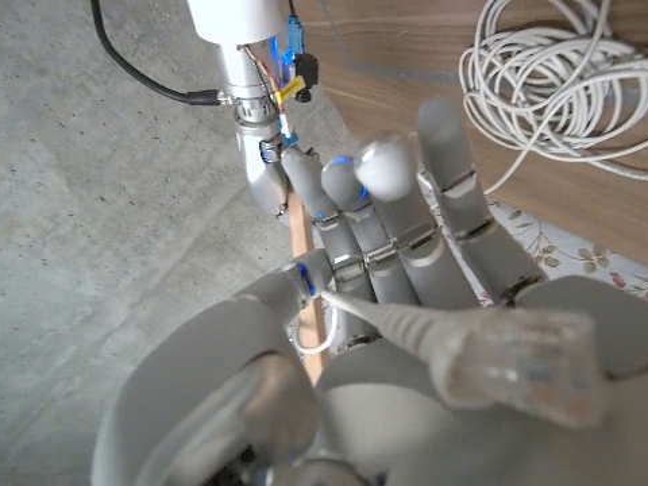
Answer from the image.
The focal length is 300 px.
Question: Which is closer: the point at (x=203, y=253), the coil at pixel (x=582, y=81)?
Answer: The coil at pixel (x=582, y=81)

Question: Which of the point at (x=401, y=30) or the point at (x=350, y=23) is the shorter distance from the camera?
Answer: The point at (x=401, y=30)

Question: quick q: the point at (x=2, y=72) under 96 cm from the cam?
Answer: Yes

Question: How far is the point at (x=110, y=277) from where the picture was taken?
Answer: 80.4 cm

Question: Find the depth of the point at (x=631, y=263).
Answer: 40.4 cm

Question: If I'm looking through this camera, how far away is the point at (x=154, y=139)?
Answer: 73.5 cm

